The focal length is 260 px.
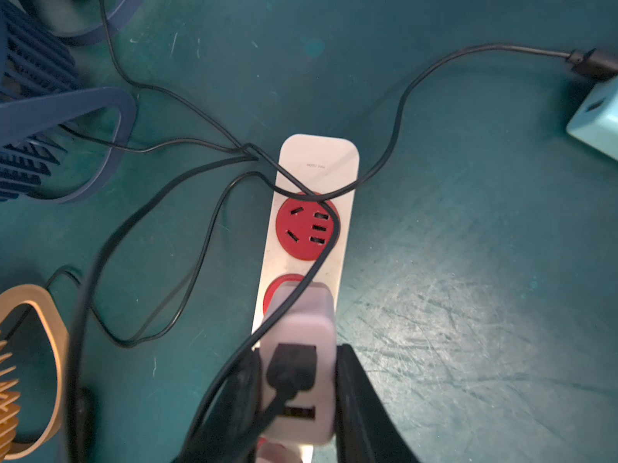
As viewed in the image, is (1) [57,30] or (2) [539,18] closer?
(2) [539,18]

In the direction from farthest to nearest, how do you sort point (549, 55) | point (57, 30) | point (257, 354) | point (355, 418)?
point (57, 30) → point (549, 55) → point (257, 354) → point (355, 418)

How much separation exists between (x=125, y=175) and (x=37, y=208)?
100 mm

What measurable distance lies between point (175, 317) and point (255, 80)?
174mm

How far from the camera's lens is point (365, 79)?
0.173 m

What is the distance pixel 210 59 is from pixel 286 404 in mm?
214

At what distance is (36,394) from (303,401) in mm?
297

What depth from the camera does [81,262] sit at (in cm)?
21.0

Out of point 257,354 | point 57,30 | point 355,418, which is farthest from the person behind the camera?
point 57,30

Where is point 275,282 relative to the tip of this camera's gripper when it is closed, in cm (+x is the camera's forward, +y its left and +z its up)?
(8.2, 2.0, 1.5)

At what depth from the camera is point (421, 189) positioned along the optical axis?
6.71 inches

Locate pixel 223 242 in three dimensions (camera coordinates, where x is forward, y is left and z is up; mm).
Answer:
(190, 65, -7)

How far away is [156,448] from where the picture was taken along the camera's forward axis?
20.4 cm

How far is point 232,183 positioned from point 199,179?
2.8cm

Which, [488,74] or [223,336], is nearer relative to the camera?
[488,74]

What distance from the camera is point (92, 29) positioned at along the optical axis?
0.640 feet

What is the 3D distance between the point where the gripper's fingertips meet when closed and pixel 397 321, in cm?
9.9

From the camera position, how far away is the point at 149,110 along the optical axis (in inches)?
7.73

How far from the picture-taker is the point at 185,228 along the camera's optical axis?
0.194 m

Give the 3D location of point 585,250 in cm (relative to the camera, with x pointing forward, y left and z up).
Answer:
(16.0, -15.4, -1.0)

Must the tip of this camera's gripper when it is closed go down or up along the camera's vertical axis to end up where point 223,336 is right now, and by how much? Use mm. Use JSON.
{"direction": "down", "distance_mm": 26}

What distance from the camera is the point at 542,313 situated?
0.164m

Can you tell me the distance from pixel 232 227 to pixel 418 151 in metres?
0.135

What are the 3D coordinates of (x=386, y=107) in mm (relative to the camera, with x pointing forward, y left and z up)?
(171, -50, 76)

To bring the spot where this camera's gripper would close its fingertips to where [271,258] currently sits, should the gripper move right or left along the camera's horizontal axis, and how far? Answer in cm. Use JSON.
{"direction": "left", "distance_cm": 2.3}

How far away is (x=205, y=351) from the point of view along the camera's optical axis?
19.5cm
